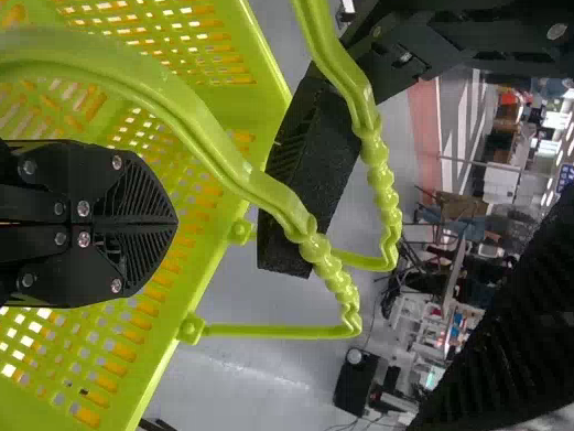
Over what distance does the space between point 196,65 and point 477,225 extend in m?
5.286

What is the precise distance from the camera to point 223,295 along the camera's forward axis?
2110mm

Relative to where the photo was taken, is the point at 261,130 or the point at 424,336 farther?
the point at 424,336

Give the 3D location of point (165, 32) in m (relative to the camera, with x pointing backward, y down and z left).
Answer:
(-0.347, -0.145, 0.095)

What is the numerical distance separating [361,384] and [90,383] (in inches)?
173.12

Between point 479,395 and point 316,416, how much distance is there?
4.178 metres

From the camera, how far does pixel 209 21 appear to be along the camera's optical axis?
32.6cm

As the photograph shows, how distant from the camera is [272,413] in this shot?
3017 mm

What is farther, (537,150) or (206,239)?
(537,150)

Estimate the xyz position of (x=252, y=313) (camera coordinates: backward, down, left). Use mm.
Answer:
(-2396, 542, 186)

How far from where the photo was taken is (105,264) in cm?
18.8

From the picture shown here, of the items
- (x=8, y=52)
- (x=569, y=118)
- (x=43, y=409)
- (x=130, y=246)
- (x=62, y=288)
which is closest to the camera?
(x=8, y=52)

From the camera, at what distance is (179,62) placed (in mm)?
375

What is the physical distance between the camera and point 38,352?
343 mm

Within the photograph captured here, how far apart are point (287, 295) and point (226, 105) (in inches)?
96.49

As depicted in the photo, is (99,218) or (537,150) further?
(537,150)

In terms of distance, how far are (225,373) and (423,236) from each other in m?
4.081

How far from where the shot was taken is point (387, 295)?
5.300 metres

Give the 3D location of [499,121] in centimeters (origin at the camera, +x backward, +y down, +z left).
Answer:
(-885.3, -195.7, -442.6)

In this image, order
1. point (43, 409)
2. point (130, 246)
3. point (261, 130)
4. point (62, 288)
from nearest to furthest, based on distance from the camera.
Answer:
point (62, 288)
point (130, 246)
point (43, 409)
point (261, 130)

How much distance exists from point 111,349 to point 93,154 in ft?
0.663

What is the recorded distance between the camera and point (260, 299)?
245.0 centimetres

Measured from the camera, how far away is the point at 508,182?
827.3 cm
